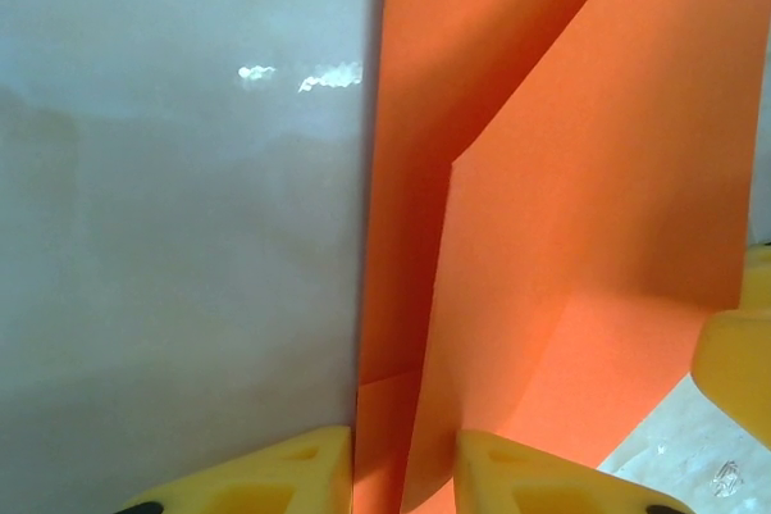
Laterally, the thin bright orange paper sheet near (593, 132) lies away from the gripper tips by 0.03 meters right.
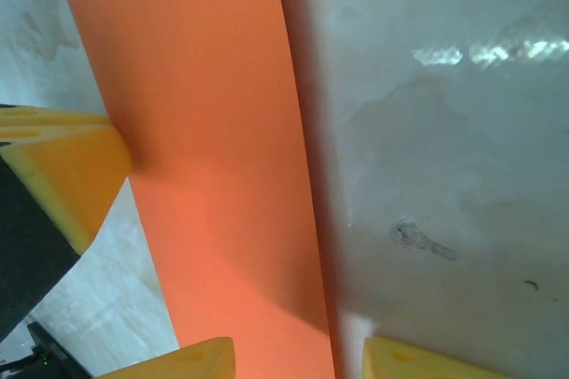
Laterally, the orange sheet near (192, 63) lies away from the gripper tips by 0.03 meters left.
